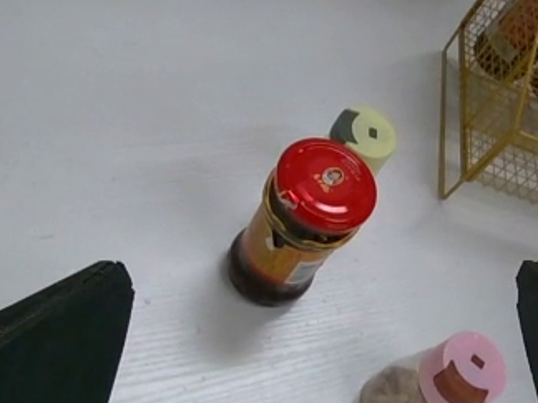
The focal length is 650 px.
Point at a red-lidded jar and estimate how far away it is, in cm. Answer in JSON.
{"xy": [319, 193], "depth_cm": 38.6}
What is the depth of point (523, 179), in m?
0.673
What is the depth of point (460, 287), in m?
0.568
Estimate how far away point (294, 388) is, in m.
0.461
